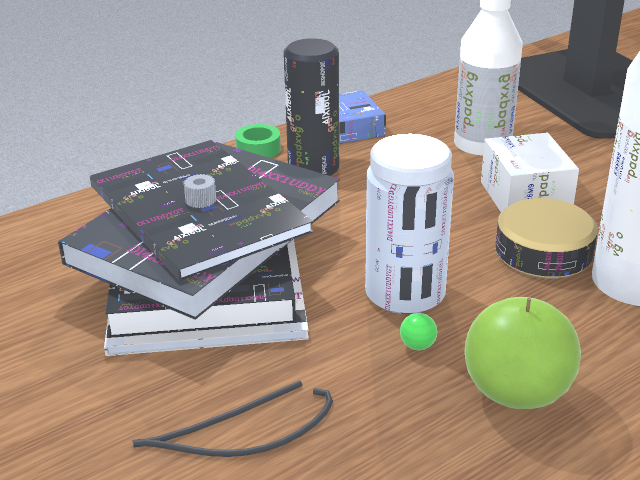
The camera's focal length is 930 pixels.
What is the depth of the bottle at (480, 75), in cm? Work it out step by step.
Actual size: about 6.0 cm
Edge pixels: (459, 74), (518, 79)
Apparent size = sqrt((518 - 459)^2 + (79 - 74)^2) = 59 px
Depth = focal length * actual size / apparent size = 930 * 6.0 / 59 = 94.6 cm
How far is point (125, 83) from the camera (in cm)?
282.5
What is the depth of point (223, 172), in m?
0.83
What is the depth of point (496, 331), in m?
0.63
